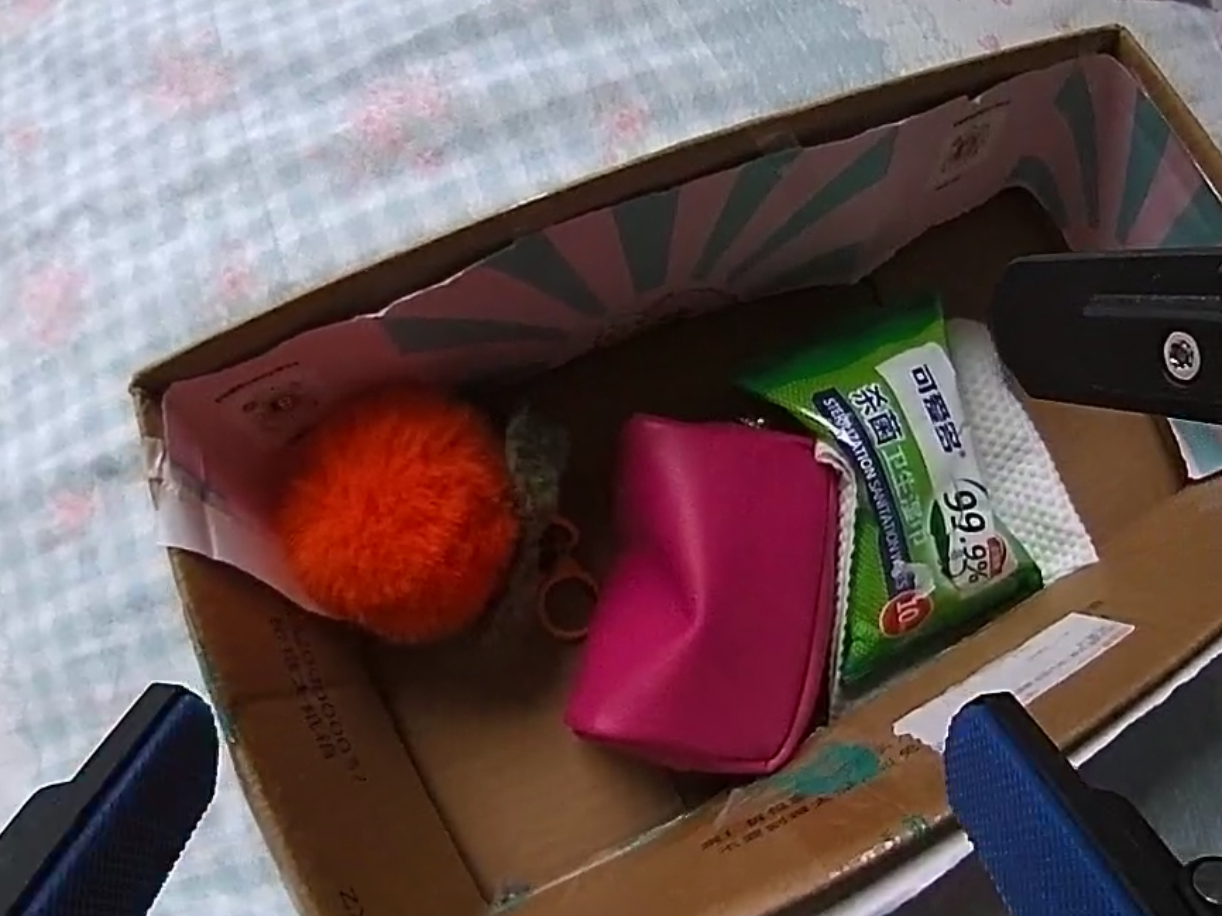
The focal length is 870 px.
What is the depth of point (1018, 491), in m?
0.268
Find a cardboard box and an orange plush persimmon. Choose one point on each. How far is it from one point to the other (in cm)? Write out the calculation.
Cardboard box: at (479, 868), depth ≈ 25.1 cm
Orange plush persimmon: at (400, 524), depth ≈ 21.7 cm
Offset in the image plane ≈ 11.4 cm
Depth offset = 25.1 - 21.7 = 3.4 cm
Distance = √(offset in the image plane² + depth offset²) = √(11.4² + 3.4²) = 11.9 cm
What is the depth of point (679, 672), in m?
0.224
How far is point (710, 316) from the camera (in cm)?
29.4
